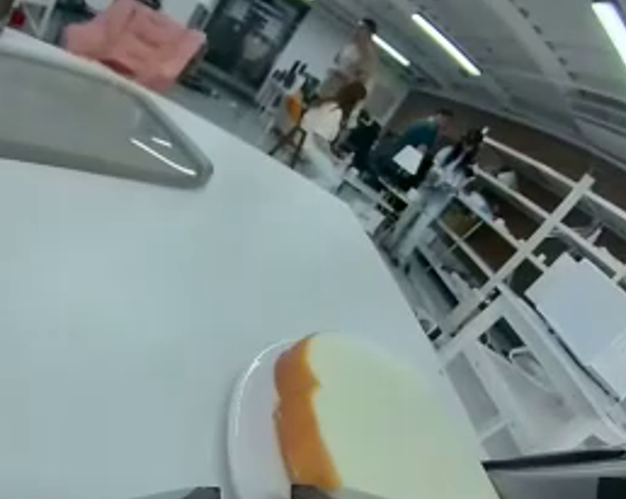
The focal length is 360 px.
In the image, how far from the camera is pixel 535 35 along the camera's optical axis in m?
3.468

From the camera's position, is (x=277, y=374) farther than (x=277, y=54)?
No

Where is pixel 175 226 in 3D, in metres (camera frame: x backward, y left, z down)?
(-0.227, 0.088, -0.016)

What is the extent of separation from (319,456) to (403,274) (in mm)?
3900

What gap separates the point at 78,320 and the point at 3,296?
0.031 metres

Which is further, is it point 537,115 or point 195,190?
point 537,115

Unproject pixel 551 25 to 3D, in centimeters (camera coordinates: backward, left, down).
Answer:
(-315.4, -235.5, -222.5)

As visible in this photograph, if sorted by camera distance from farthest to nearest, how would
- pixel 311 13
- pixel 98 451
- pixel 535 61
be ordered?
pixel 311 13
pixel 535 61
pixel 98 451

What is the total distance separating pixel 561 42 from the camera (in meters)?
3.281

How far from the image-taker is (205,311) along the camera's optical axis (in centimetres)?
17.8

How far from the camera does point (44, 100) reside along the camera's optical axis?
0.838 feet

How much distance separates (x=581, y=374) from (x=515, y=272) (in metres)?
3.028

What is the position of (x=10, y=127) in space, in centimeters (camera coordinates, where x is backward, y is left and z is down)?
(-19.2, 19.3, -8.8)

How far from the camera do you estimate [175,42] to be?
2.153m

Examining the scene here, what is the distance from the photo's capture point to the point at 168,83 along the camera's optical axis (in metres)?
2.030

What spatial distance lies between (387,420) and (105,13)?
2698 millimetres

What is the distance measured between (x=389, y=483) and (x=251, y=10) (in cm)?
667.7

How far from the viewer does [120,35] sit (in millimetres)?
2001

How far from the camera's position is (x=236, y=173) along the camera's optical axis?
1.317ft

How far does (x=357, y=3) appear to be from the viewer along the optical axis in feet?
17.984

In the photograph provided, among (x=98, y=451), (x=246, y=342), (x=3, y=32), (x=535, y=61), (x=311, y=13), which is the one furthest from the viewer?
(x=311, y=13)

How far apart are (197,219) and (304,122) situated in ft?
9.961

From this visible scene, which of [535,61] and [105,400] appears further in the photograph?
[535,61]
